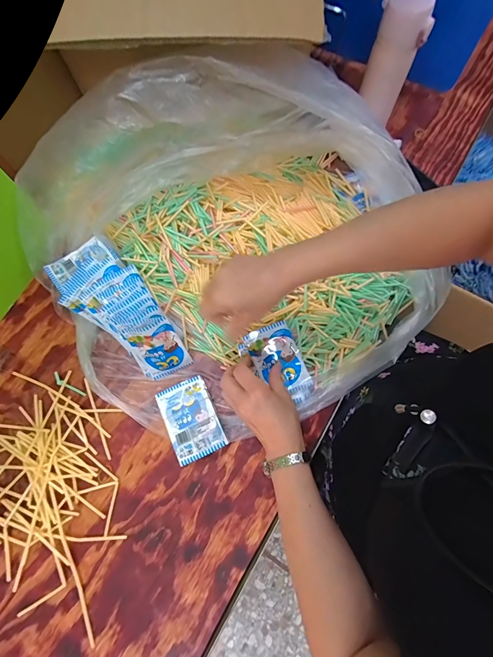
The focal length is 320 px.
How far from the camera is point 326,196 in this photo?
21.00 inches

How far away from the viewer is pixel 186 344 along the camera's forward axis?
498 mm

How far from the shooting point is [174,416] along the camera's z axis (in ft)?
1.45

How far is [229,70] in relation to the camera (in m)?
0.39

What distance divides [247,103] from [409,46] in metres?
0.29

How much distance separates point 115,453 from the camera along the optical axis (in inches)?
17.96

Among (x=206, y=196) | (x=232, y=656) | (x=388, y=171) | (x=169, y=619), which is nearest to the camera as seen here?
(x=169, y=619)

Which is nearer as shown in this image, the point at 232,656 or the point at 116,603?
the point at 116,603

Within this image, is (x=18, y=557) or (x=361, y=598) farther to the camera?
(x=18, y=557)

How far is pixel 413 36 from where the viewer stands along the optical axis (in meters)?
0.47

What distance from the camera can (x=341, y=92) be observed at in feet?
1.41

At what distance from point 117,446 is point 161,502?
0.10 meters

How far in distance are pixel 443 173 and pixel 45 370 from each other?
76.4cm

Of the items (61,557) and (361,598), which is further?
(61,557)

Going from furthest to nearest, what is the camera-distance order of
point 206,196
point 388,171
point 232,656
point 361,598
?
1. point 232,656
2. point 206,196
3. point 388,171
4. point 361,598

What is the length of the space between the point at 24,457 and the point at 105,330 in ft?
0.67

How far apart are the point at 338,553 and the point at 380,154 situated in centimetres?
49.2

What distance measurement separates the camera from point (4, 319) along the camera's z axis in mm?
530

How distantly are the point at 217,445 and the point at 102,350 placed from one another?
0.750ft

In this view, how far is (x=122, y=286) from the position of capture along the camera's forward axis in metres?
0.48

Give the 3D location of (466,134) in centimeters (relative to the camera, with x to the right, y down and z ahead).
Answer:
(41.9, -37.0, 61.0)

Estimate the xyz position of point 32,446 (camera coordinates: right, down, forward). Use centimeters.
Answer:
(-29.9, 16.6, 44.9)

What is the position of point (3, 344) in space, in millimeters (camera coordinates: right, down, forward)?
(-387, 26, 510)
